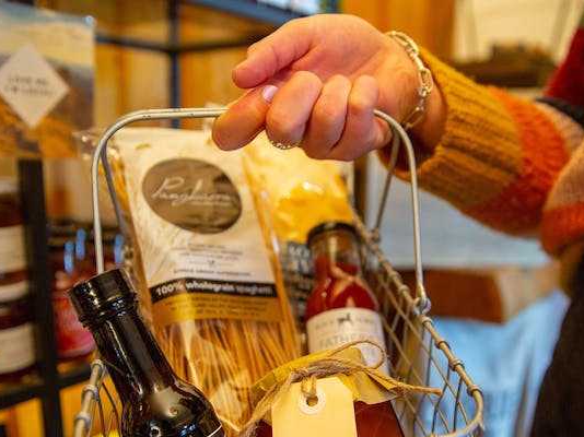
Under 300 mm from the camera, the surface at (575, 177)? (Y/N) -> N
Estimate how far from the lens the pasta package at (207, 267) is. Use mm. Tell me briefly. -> Looks like 502 mm.
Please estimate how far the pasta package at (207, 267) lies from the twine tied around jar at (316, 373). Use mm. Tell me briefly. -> About 131 mm, straight-line.
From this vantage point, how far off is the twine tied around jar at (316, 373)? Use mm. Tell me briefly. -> Looks like 407 mm.
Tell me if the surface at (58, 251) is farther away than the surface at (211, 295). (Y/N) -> Y
